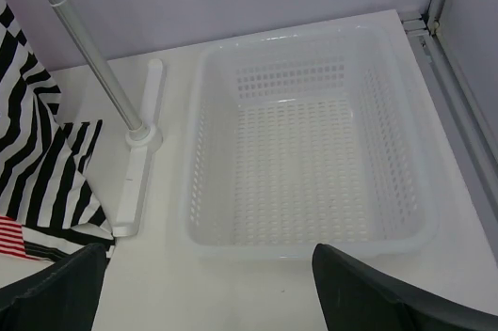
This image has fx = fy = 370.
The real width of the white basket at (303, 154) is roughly 264 millimeters.
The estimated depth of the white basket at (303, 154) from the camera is 544 millimeters.
